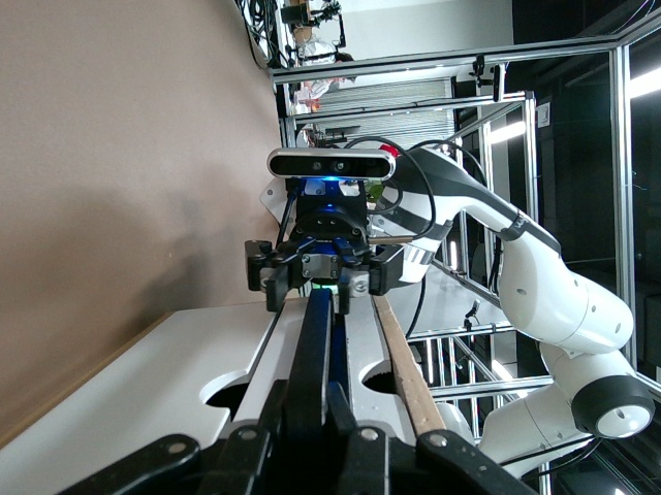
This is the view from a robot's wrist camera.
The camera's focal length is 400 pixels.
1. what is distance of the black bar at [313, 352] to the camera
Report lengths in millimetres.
Roughly 166 millimetres.
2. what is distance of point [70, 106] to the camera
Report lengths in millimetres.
Roughly 278 millimetres.
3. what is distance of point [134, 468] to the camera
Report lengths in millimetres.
Roughly 100 millimetres.
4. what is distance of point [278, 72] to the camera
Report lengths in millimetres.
Roughly 1301 millimetres.
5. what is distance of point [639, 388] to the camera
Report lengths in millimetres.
Roughly 500 millimetres.
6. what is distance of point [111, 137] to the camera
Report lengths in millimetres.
Roughly 326 millimetres.
